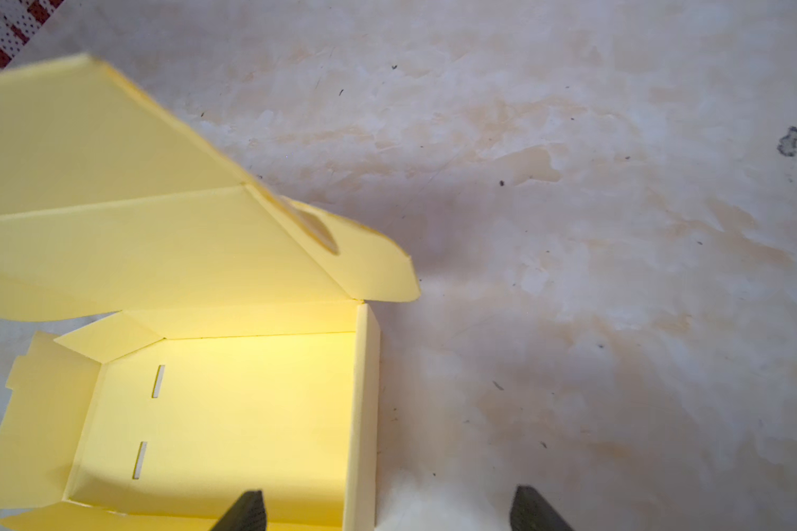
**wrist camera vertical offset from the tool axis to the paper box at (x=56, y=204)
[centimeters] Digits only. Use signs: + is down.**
-7.0

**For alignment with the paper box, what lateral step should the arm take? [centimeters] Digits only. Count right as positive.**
-8.6

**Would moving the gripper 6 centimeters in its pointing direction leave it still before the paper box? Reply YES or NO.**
NO

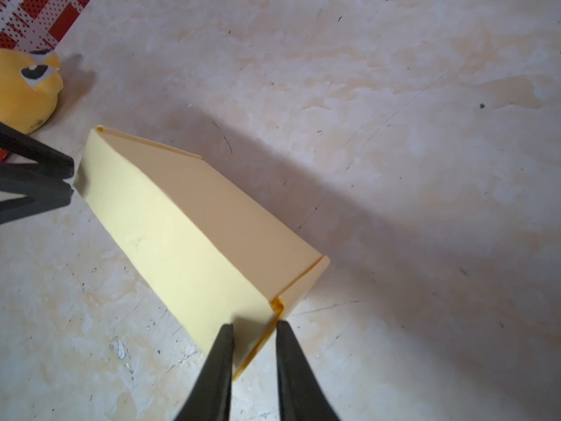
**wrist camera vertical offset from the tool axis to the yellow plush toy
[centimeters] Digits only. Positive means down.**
-8.4

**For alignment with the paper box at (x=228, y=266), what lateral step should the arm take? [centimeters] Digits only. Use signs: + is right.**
-1.0

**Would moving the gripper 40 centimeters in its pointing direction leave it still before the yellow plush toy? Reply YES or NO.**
NO

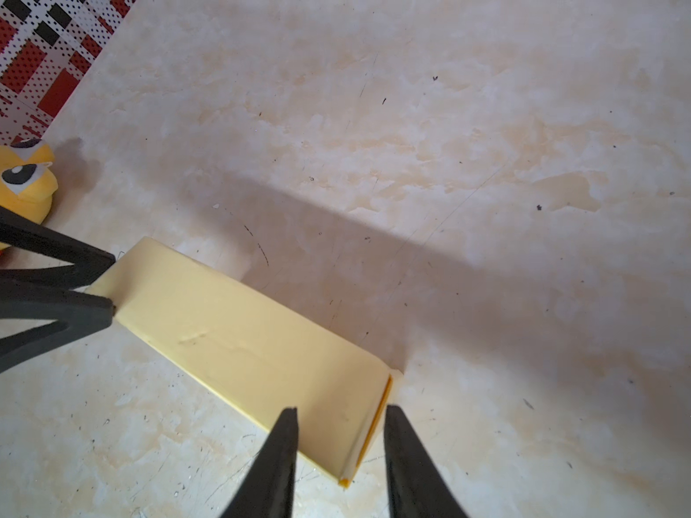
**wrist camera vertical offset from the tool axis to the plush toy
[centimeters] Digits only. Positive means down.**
-2.8

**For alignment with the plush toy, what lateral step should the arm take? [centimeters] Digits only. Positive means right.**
-33.1

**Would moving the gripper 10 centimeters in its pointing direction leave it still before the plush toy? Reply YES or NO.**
YES

